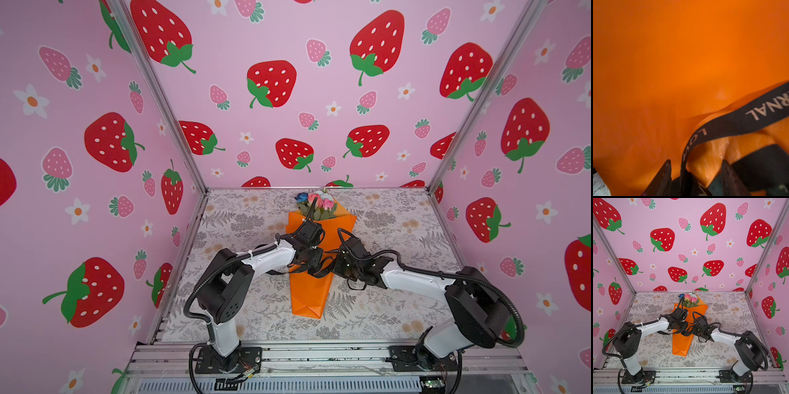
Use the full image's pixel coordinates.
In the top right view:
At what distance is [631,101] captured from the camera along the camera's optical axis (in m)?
0.12

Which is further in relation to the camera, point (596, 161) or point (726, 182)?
point (596, 161)

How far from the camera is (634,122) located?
4.79 inches

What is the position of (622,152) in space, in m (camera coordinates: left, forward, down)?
(0.075, 0.124, 0.057)

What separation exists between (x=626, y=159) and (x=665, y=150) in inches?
1.75

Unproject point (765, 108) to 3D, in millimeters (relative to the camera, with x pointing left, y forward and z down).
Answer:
(-66, 92, 9)

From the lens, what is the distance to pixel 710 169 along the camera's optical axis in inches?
4.35

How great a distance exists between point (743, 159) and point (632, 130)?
118mm

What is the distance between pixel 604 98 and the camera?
0.392ft

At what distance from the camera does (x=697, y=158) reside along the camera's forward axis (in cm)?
11.4

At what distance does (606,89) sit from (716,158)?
132mm

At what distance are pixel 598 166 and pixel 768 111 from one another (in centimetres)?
18.4

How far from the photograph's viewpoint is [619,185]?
0.420ft

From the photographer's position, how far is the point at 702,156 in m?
0.11

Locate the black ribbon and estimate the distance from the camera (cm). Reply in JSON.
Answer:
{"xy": [765, 108], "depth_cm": 9.2}

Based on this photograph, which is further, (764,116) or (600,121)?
(600,121)

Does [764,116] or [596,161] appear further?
[596,161]

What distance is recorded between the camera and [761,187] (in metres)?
0.09
